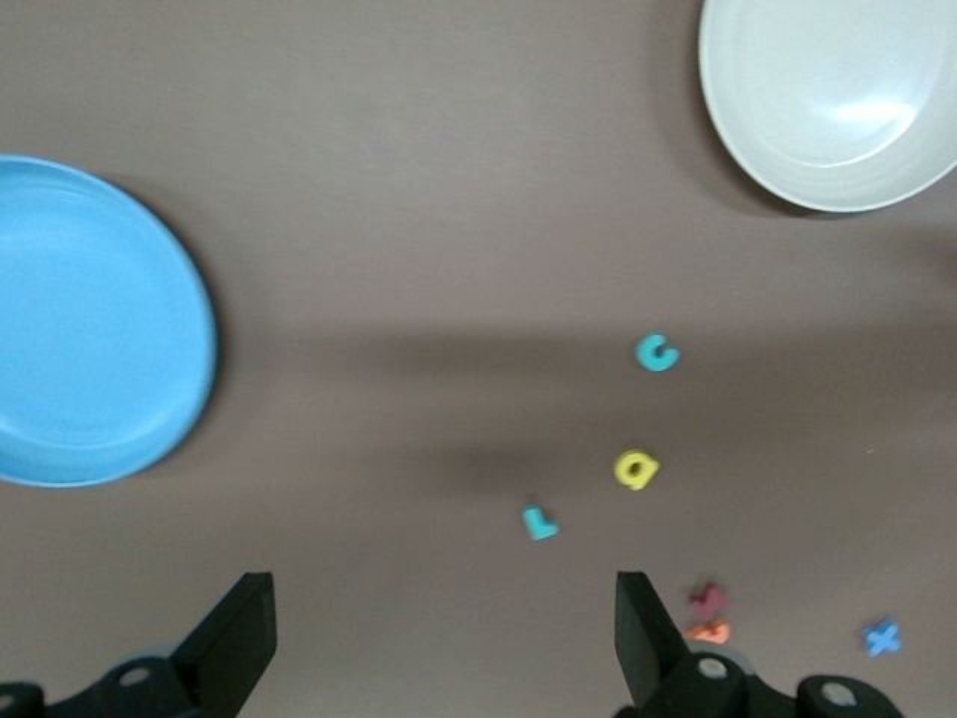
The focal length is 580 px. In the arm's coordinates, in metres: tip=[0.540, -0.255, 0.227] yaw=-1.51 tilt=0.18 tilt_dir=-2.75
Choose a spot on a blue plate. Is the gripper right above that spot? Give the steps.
Blue plate: pixel (90, 322)
Spot straight below the gripper: (446, 368)
Offset right in the picture ≈ -0.224 m
Offset up in the picture ≈ 0.039 m
Picture right, in the arm's axes = (cos(yaw), sin(yaw)) = (cos(-1.51), sin(-1.51)) = (0.061, -0.998)
Picture up, in the arm's axes = (-sin(yaw), cos(yaw)) = (0.998, 0.061)
Move = offset right · picture right + offset up · picture up = -0.224 · (0.061, -0.998) + 0.039 · (0.998, 0.061) = (0.025, 0.226) m
Goal = tip + move = (0.540, -0.255) + (0.025, 0.226) = (0.565, -0.029) m
Distance to move = √(0.025² + 0.226²) = 0.227 m
Lined up (within 0.02 m)? 0.227 ≥ 0.02, so no
